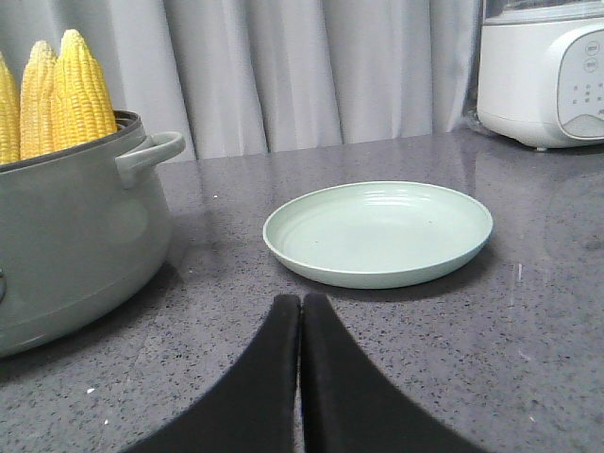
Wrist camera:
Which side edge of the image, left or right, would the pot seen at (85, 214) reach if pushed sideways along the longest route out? right
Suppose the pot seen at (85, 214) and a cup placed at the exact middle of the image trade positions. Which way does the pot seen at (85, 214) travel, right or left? right
